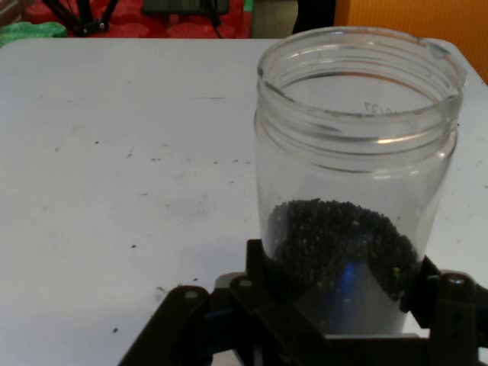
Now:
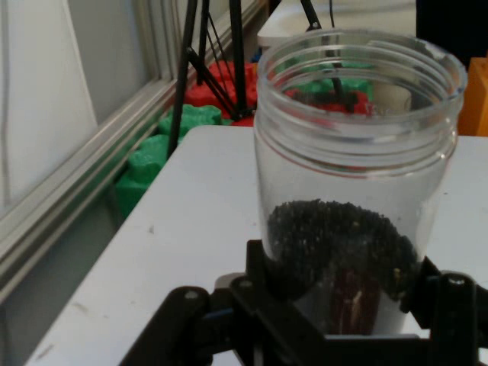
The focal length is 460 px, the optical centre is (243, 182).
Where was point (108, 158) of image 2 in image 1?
out of view
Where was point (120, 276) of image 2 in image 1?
out of view
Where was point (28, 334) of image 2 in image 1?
out of view
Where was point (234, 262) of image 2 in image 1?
[15, 198]
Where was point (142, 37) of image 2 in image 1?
out of view
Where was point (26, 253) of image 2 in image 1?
out of view
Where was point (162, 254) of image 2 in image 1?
out of view
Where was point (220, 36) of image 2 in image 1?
out of view
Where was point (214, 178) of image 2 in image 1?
[19, 98]
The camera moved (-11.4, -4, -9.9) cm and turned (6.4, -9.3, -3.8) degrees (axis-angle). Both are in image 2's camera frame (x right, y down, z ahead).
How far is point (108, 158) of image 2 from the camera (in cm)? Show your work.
Same point in image 1: out of view, so can't triangulate
Depth by eye ~ 78.8 cm
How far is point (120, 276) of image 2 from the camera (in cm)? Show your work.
Same point in image 1: out of view, so can't triangulate
Depth by eye ~ 49.1 cm
